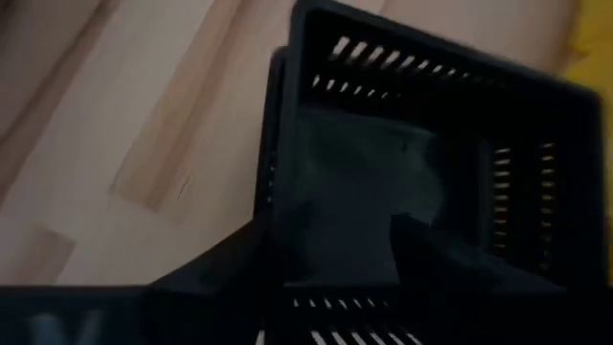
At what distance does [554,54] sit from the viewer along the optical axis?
23.1cm

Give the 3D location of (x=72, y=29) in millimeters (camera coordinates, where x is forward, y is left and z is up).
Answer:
(174, 134, 83)

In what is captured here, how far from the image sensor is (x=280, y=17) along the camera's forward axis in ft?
0.644

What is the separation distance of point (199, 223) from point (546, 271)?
0.189 metres

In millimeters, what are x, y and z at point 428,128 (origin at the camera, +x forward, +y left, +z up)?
(195, -75, 29)

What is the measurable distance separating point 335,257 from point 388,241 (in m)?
0.034

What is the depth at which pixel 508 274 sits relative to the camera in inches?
2.54

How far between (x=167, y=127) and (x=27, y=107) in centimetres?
7.2

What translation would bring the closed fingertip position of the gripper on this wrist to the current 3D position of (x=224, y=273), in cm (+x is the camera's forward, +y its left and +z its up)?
(-4.7, 2.7, -0.1)

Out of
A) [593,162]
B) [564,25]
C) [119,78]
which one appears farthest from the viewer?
[564,25]

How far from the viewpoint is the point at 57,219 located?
0.164 meters

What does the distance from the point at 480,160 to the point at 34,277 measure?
0.267m

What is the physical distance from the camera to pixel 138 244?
0.171m

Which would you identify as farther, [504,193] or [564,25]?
[564,25]

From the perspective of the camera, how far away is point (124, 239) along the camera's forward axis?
0.170 m

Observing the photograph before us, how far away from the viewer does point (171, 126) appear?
0.179m

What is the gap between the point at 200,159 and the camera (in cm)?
18.1

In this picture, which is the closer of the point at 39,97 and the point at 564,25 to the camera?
the point at 39,97

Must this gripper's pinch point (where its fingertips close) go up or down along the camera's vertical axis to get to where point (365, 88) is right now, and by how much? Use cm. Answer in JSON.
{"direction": "up", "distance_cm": 6.4}

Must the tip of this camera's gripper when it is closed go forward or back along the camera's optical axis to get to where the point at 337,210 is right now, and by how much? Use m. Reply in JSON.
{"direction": "forward", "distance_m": 0.069}

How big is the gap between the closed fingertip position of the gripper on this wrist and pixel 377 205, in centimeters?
8.1

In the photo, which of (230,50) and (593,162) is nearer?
(593,162)

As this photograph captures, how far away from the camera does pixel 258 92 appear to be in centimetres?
19.0

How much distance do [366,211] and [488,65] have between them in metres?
0.095

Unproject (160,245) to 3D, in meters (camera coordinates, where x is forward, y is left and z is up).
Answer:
(0.173, 0.083, -0.039)

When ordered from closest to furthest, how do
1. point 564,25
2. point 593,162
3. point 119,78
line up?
point 593,162, point 119,78, point 564,25

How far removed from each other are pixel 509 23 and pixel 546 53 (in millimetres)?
37
